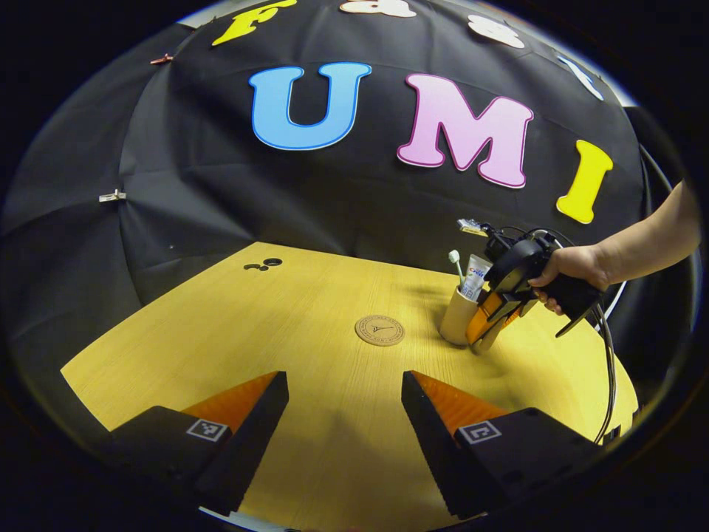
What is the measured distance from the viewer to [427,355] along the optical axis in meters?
0.342

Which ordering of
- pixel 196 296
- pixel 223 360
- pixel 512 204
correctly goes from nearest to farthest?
pixel 223 360, pixel 196 296, pixel 512 204

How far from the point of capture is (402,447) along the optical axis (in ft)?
0.599

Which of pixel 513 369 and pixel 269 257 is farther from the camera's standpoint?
pixel 269 257

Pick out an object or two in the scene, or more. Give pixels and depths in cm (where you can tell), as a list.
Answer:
- cable (611, 384)
- round cork coaster (379, 330): 40.1 cm
- beige cup (456, 318): 36.6 cm
- yellow desktop (289, 324): 38.5 cm

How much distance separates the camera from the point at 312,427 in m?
0.203

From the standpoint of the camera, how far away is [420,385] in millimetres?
128

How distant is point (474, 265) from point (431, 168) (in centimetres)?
32.9

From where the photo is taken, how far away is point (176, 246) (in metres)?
0.601

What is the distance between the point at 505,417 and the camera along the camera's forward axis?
0.069 m

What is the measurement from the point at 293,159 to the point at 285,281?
35.7 centimetres

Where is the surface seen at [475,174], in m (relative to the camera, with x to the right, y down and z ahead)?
(0.316, -0.272, 0.514)

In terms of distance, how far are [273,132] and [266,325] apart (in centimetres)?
52.2

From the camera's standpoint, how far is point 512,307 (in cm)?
28.9

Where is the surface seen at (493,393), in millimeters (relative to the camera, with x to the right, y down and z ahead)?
(208, 210, 256)

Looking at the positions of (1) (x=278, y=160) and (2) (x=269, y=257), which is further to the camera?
(2) (x=269, y=257)

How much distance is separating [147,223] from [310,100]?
2.036 feet

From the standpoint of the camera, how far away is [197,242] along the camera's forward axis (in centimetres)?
63.9
